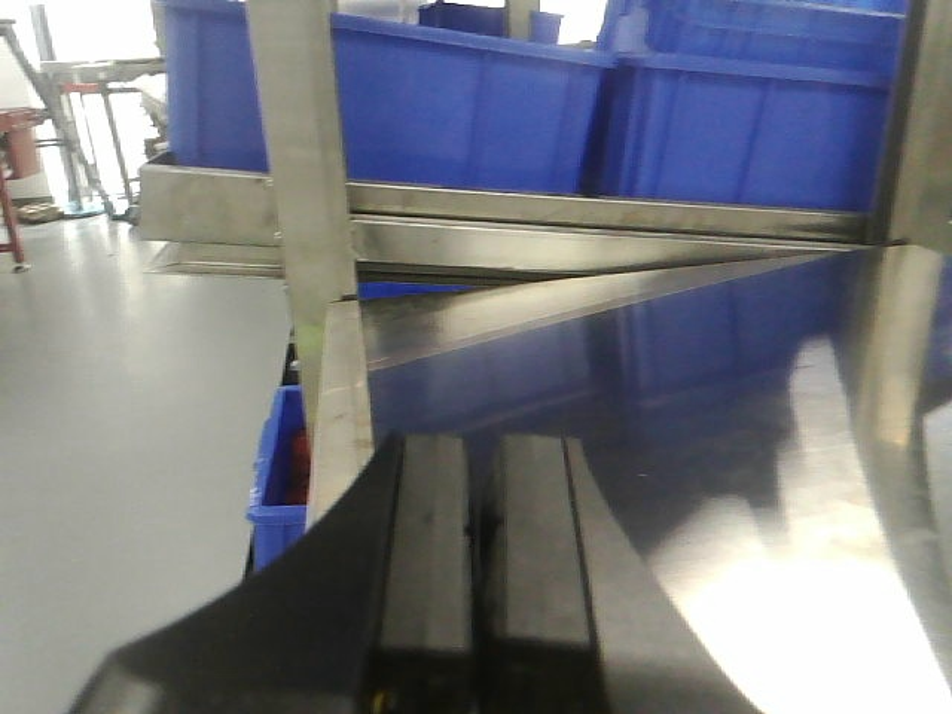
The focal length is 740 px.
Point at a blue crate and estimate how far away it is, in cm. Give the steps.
Position in the image: (702, 127)
Opposite edges: (737, 202), (747, 63)
Span in the image = √((747 - 737)² + (202 - 63)²) = 139 px
Real span ≈ 14.2 cm
Depth = focal length × real span / span in the image = 740 × 14.2 / 139 = 75.6 cm
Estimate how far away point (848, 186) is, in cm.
81.2
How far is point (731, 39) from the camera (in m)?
0.743
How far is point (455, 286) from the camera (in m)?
0.727
